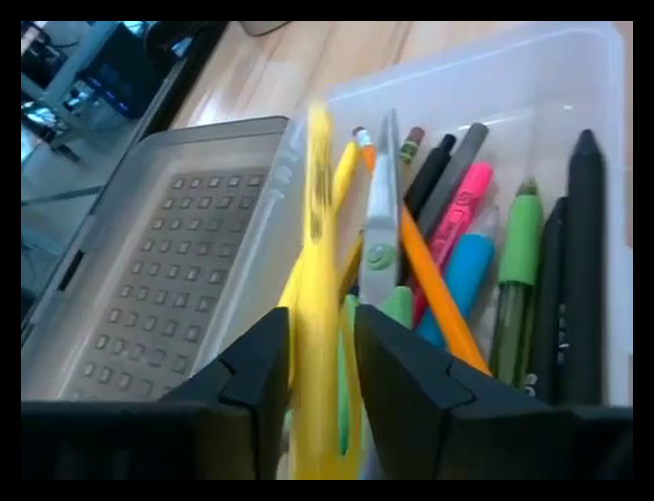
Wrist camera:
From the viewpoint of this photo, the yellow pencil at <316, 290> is 112 millimeters away.
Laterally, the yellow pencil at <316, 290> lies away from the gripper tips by 2 millimeters to the left.
